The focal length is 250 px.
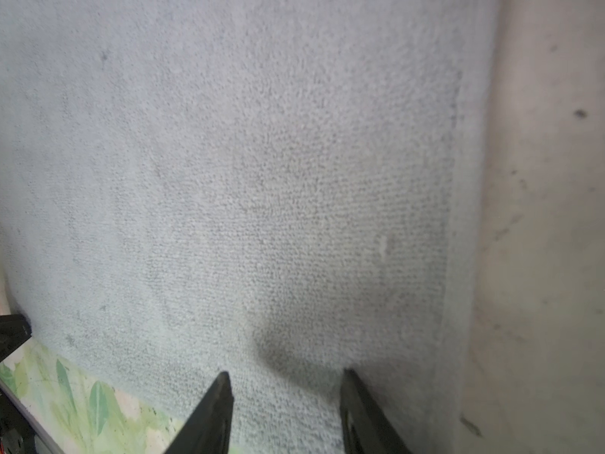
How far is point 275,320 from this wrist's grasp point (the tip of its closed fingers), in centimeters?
2.2

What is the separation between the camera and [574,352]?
0.230 ft

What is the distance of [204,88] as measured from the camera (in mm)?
100

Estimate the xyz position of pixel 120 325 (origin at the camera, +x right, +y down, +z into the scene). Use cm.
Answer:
(-11.0, 5.5, 14.4)

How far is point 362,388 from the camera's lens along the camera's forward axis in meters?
0.080

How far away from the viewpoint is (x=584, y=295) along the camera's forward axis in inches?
2.70

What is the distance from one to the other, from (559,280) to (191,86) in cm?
13.3

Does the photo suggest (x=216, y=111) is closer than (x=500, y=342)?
No

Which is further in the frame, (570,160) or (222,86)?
(222,86)

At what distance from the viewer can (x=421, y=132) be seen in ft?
0.254

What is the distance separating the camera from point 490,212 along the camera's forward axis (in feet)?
0.244

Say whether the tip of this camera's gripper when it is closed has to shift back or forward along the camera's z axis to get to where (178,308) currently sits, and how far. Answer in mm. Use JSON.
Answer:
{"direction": "forward", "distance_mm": 27}

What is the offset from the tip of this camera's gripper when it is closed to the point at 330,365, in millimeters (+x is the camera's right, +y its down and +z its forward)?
(18, -5, 5)

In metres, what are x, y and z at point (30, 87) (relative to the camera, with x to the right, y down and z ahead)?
(-0.171, -0.082, 0.153)

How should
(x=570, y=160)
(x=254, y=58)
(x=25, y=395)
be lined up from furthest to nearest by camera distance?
(x=25, y=395) > (x=254, y=58) > (x=570, y=160)

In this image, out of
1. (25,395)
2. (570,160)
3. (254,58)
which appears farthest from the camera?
(25,395)

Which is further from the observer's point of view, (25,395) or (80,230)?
(25,395)

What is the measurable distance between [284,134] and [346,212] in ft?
0.110

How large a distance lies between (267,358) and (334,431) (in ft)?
0.121

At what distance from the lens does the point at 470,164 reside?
0.075 meters

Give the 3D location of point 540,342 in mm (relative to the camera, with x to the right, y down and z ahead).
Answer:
(65, 30, 73)

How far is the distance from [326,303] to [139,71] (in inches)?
4.91

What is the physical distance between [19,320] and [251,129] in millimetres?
278

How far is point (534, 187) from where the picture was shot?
7.0 centimetres

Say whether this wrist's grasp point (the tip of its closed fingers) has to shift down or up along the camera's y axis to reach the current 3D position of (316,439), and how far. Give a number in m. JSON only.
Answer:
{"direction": "down", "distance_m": 0.027}

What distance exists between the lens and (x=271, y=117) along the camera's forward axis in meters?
0.092

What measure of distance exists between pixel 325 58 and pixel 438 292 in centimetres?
7.7
